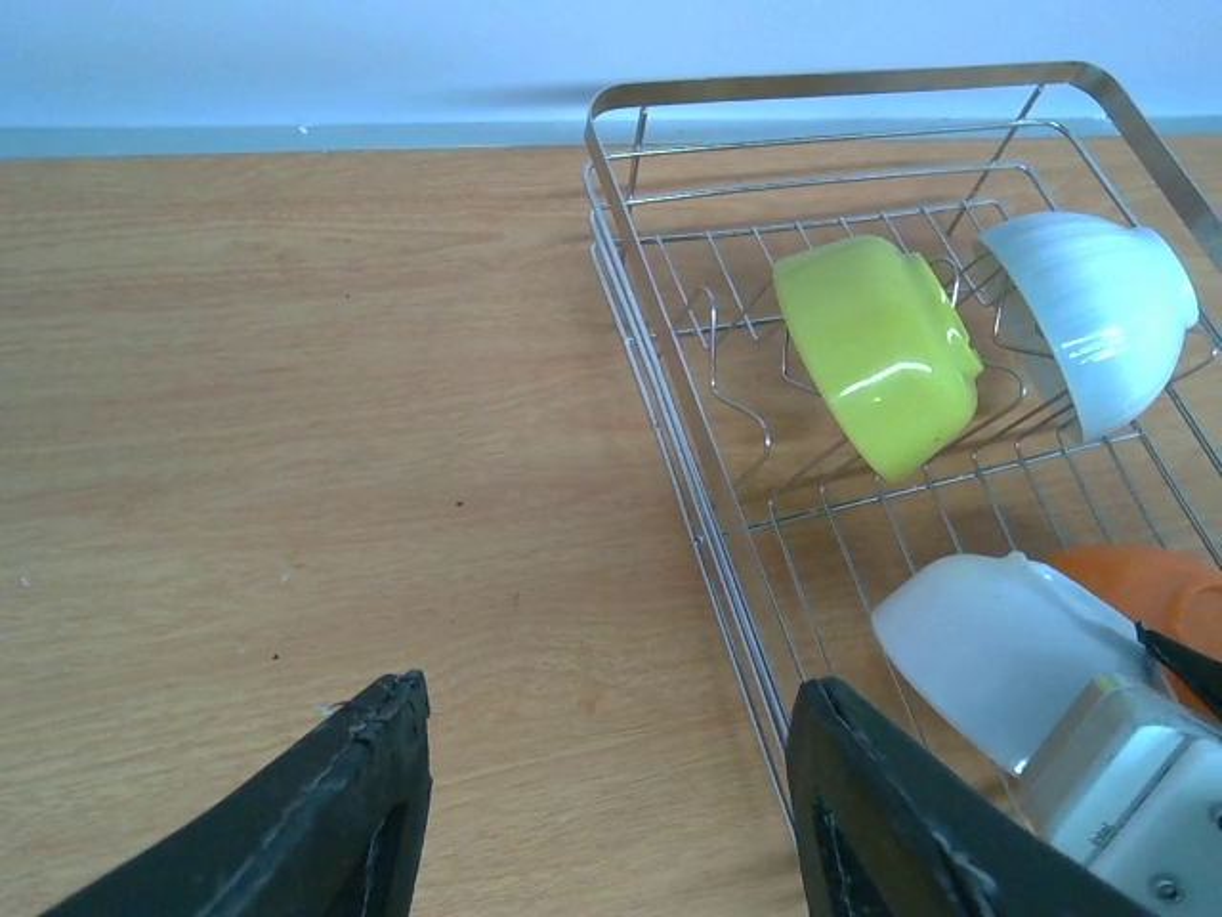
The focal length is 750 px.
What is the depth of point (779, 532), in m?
0.376
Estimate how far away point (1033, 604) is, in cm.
26.5
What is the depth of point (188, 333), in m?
0.363
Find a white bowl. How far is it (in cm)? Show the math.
Position in the image: (1104, 300)
Edges: (1040, 212), (1154, 400)
Size in pixels = √((1154 - 1040)² + (400 - 212)²) = 220 px
Real size ≈ 10.0 cm
Depth = focal length × real size / size in pixels = 750 × 10.0 / 220 = 34.1 cm
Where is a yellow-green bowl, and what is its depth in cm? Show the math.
Position in the image: (871, 319)
Edges: (833, 243), (937, 452)
Size in pixels = √((937 - 833)² + (452 - 243)²) = 233 px
Real size ≈ 9.8 cm
Depth = focal length × real size / size in pixels = 750 × 9.8 / 233 = 31.5 cm
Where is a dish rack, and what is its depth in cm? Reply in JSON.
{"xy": [804, 539], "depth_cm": 37.8}
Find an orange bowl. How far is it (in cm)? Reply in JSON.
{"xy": [1159, 587], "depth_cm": 31.2}
